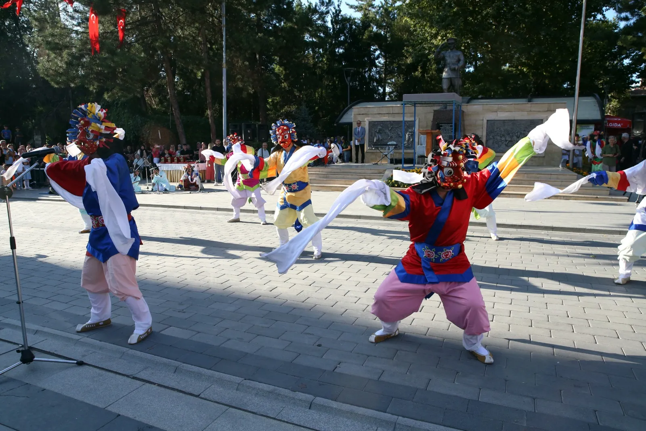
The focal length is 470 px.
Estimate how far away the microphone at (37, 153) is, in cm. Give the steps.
Edge pixels: (21, 157), (59, 149)
Real span parallel to the image plane ≈ 33.7 cm
Span in the image = √((59 − 21)² + (157 − 149)²) = 39 px
Depth = focal length × real span / span in the image = 470 × 33.7 / 39 = 406.1 cm
